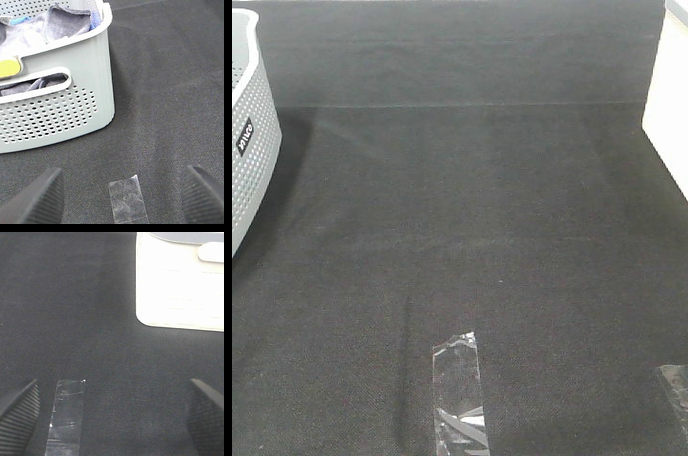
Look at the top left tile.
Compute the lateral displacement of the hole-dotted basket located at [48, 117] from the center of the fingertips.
Left: 10.3cm

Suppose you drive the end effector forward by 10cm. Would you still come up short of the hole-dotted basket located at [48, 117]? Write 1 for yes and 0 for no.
1

